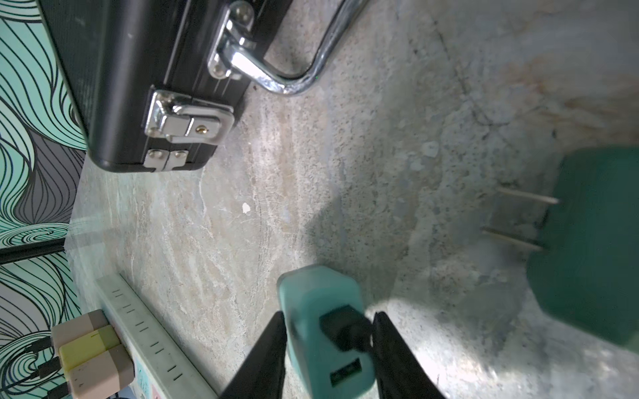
Report the depth value at the spot at <475, 294>. I need it in millimetres. Number only. -> 86
How much distance separates the camera from the spot at <80, 239>? I need it in millimetres. Number only. -> 497
Where along the depth axis is the spot at <440, 44>, counting from the camera? I need it in millimetres. Number only. -> 84
What depth does the camera see the spot at <179, 295> at? I need it in millimetres. Number only. -> 238
Relative to the camera, is the spot at <219, 343> farther off than the spot at <373, 248>? -> Yes.
depth of the spot at <127, 145>
I need it in millimetres. Number only. -> 120
Estimate, in the real 3D scene, the distance from the spot at <179, 295> to the spot at <440, 44>. I need it in millimetres. Number only. -> 292
